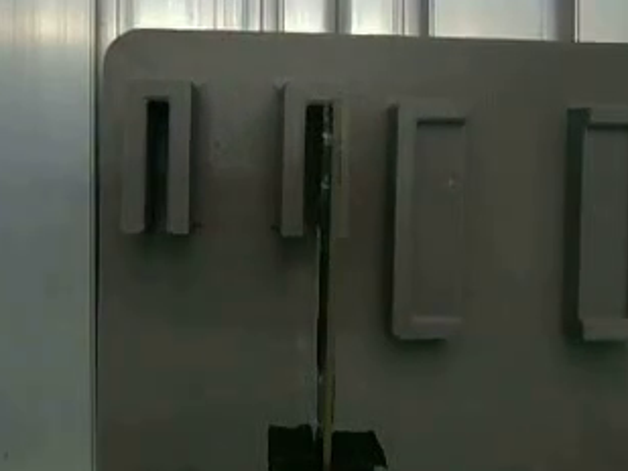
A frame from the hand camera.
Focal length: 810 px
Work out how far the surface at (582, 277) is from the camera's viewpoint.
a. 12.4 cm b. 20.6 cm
b.
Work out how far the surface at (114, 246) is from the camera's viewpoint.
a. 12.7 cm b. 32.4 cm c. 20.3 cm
c.
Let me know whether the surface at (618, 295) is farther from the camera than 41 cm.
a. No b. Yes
a.
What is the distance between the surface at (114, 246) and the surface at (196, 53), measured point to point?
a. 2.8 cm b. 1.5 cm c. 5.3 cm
c.
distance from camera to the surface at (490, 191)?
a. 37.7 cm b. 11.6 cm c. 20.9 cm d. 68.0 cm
c.
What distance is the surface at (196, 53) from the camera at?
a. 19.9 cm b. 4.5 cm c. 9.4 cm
a.
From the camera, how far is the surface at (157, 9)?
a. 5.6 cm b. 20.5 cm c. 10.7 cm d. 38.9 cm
b.
